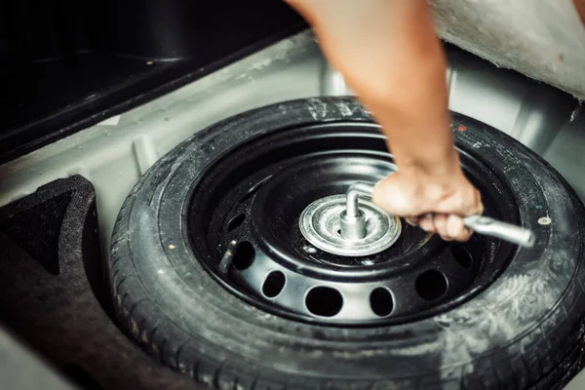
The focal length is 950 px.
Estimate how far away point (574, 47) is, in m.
1.06
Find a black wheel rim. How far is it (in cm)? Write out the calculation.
Location: (313, 274)
Edge pixels: (190, 204), (506, 265)
Size in pixels = √((506 − 190)² + (265 − 204)²) = 322 px
Actual size ≈ 38.5 cm
Depth = focal length × actual size / size in pixels = 950 × 38.5 / 322 = 113.6 cm
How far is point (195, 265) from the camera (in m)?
1.03
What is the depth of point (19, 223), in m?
1.09
